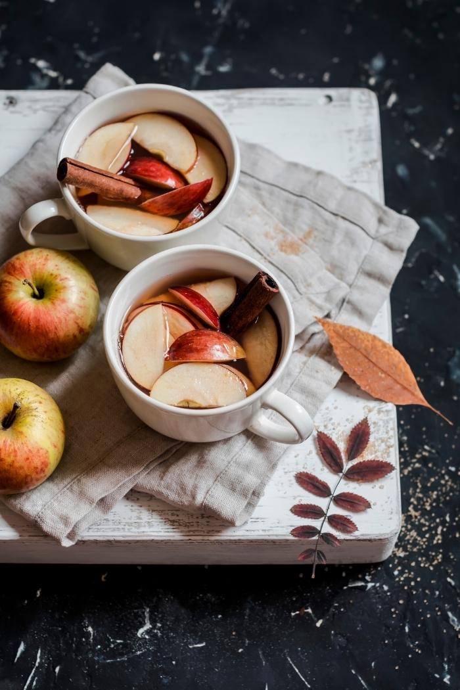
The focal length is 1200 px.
Question: Width across the apple slice at (198, 386), please. [centimeters] Reply in plain English.
Answer: 2.5cm, roughly.

Question: Grasp planning: width of the mug rim at (184, 410)? [centimeters] Reply in plain English.
Answer: About 10.3cm, judging by the image.

Question: What's the range from the camera to the cinnamon stick at (100, 181)? [centimeters] Reply in plain English.
Answer: I'd estimate 69.2cm.

Question: I need the width of the cinnamon stick at (100, 181). [centimeters] Reply in plain English.
Answer: Probably around 1.4cm.

